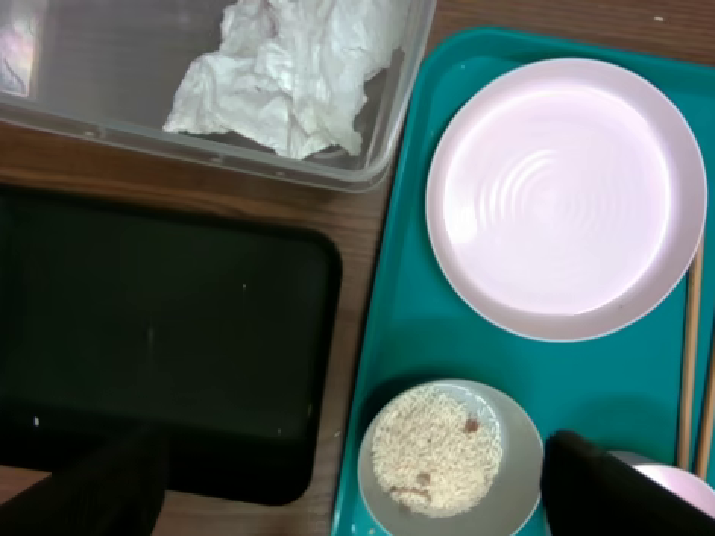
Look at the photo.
> Would a ruler show the round pale pink plate near (x=565, y=189) as wider than 10 inches? Reply YES or NO.
NO
> How far away from the viewer does the round pale pink plate near (x=565, y=189) sit (inches)? Number only.
13.3
> What's the straight distance from the shallow black tray near (x=117, y=316) over to the round pale pink plate near (x=565, y=189) (inches)? Number only.
12.9
